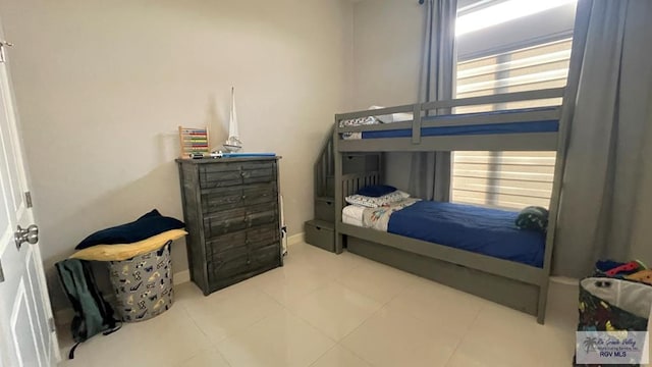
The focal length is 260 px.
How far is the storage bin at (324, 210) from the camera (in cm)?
330.0
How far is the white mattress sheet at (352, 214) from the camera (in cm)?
283.0
